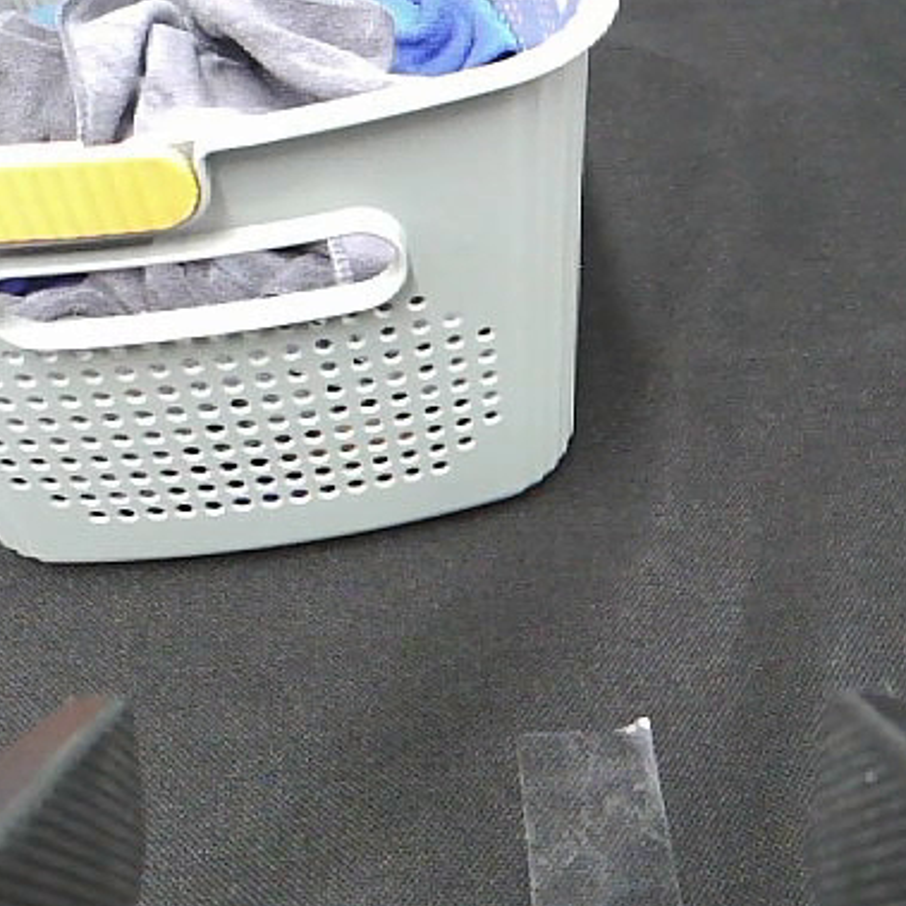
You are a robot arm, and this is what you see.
Which side of the frame, left or right, holds the grey-purple towel seen at (170, 56)?
=> left
The grey-purple towel seen at (170, 56) would vanish from the frame earliest under a pan in which direction, left or right?
=> right
